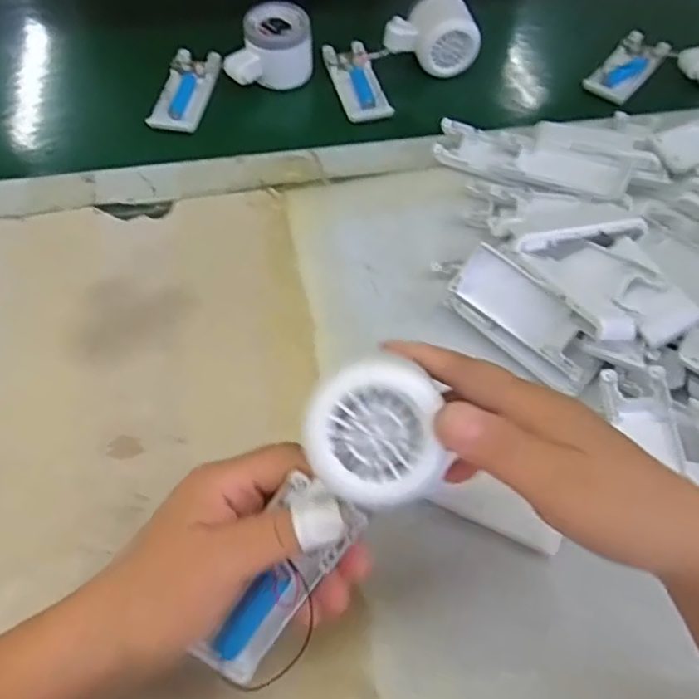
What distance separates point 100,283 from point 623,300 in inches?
14.67

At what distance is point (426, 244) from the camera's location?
0.48 meters

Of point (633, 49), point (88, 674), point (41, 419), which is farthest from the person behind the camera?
point (633, 49)

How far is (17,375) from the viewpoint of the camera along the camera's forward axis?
1.352ft

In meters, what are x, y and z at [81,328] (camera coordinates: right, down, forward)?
(-0.187, -0.015, 0.434)

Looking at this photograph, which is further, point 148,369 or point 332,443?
point 148,369

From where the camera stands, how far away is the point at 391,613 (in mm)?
346

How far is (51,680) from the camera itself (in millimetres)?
227

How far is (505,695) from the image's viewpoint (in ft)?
1.11

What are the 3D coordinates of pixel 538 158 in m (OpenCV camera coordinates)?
(0.152, -0.154, 0.501)

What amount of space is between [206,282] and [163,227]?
0.07m

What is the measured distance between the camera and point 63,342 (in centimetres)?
42.7

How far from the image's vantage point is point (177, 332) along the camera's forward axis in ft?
1.43

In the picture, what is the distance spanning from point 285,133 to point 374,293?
246 millimetres

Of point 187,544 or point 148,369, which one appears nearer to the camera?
point 187,544

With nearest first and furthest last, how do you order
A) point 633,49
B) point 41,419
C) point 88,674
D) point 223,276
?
point 88,674 < point 41,419 < point 223,276 < point 633,49

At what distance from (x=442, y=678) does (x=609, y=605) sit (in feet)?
0.33

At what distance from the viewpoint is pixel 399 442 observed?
9.39 inches

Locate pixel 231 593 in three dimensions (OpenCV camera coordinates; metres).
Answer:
(-0.046, 0.094, 0.239)

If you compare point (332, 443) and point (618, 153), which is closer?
point (332, 443)

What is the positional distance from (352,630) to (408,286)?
9.37 inches

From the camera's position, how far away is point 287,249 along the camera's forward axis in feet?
1.56

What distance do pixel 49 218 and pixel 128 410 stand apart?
0.19 meters
